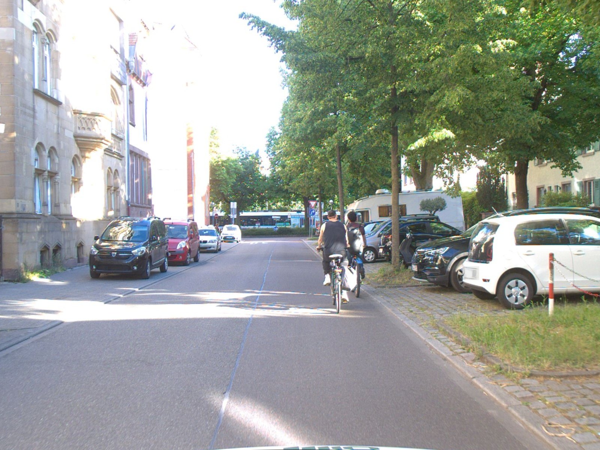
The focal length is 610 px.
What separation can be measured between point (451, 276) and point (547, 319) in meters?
4.64

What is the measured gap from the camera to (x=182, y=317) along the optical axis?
1006cm

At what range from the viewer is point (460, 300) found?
1131cm

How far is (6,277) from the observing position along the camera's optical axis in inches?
658

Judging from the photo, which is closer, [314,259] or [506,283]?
[506,283]

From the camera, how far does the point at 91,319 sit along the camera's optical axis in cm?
1009

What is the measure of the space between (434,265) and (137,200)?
22.8 meters

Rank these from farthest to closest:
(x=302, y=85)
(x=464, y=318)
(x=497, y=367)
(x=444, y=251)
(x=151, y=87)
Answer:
(x=151, y=87), (x=302, y=85), (x=444, y=251), (x=464, y=318), (x=497, y=367)

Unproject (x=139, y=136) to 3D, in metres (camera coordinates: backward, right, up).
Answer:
(-32.24, -8.57, 4.49)

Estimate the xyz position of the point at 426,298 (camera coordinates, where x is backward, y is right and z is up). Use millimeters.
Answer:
(-11723, 2454, -1354)

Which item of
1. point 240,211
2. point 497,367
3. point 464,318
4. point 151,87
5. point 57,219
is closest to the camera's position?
point 497,367

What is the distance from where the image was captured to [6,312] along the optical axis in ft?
35.6

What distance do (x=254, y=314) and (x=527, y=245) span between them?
4.63m

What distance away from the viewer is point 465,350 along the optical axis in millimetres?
7153

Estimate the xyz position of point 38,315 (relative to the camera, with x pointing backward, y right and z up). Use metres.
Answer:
(-10.48, -4.53, -1.50)

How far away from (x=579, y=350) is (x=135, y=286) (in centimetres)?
1199

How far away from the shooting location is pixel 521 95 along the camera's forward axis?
19515 millimetres

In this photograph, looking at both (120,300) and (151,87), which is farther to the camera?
(151,87)

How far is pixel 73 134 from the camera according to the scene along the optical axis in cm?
2152

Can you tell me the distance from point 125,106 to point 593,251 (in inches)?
960

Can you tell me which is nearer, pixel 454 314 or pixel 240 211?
pixel 454 314

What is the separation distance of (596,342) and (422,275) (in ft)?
21.8

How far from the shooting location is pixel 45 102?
18906mm
